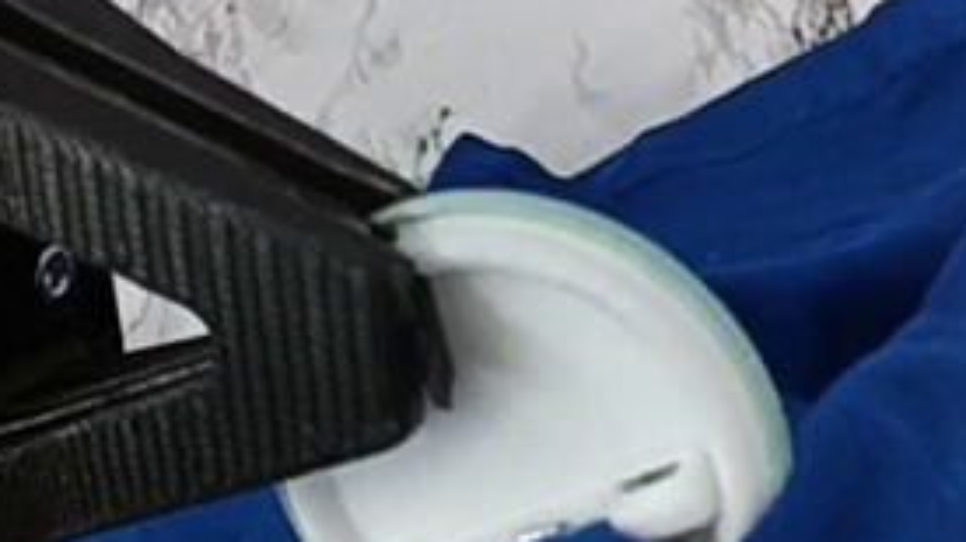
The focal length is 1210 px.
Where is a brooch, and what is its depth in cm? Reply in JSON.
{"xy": [582, 410], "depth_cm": 8.7}
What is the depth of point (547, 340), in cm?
8.6
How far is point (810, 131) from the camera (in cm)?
24.4
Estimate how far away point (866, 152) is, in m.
0.236
